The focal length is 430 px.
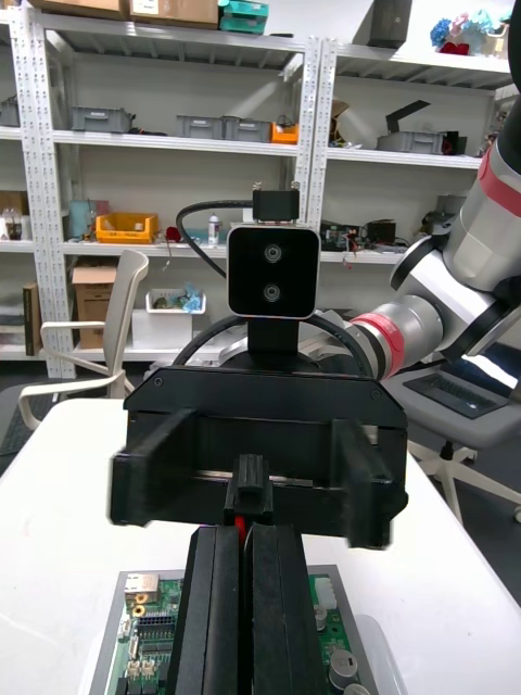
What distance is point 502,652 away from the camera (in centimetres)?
46.4

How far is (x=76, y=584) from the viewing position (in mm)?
511

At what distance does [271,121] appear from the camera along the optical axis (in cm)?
273.1

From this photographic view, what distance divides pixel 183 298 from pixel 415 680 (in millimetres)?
2500

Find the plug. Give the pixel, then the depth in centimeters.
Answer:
(253, 484), 11.7 centimeters

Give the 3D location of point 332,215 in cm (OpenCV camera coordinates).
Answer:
(52.0, -89.5, 291.9)

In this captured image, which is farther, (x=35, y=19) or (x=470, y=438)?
(x=35, y=19)

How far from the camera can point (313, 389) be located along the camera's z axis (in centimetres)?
17.7

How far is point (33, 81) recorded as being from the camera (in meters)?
2.134

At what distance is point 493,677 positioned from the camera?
0.439m

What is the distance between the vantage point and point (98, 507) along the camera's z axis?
0.638 m

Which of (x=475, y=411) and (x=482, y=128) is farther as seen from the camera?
(x=482, y=128)

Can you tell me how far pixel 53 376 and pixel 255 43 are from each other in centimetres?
219.9

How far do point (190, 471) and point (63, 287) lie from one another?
8.469ft

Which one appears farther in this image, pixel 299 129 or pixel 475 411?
pixel 299 129

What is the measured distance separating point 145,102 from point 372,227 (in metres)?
1.657

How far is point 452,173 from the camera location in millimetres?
2916

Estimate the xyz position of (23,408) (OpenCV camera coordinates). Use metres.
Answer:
(-0.591, 0.160, 1.071)
